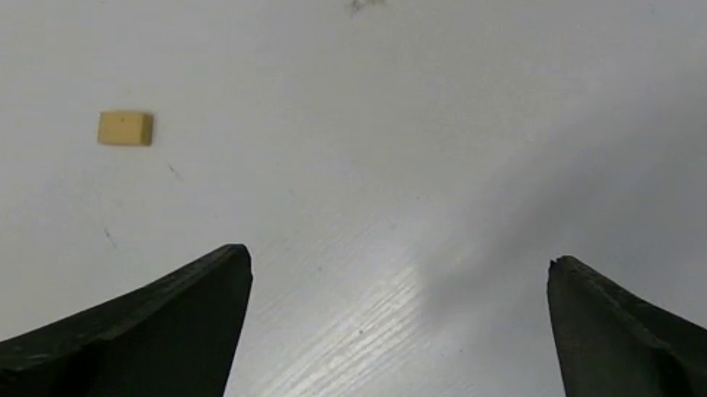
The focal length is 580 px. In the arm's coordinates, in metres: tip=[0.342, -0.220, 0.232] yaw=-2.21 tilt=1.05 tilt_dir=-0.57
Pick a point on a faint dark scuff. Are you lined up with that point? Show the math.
Faint dark scuff: at (368, 2)
Going straight down, the gripper lands at: (451, 280)
Offset right in the image: about -0.055 m
Offset up in the image: about 0.186 m
Image right, in the arm's axes = (cos(yaw), sin(yaw)) = (cos(-2.21), sin(-2.21)) = (-0.597, -0.803)
Image up, in the arm's axes = (-sin(yaw), cos(yaw)) = (0.803, -0.597)
Move = offset right * image right + offset up * image up = -0.055 * (-0.597, -0.803) + 0.186 * (0.803, -0.597) = (0.182, -0.067) m
Goal = tip + move = (0.342, -0.220) + (0.182, -0.067) = (0.524, -0.287) m
Distance to move = sqrt(0.182^2 + (-0.067)^2) = 0.194 m
Lined up (within 0.02 m)? 0.194 >= 0.02, so no
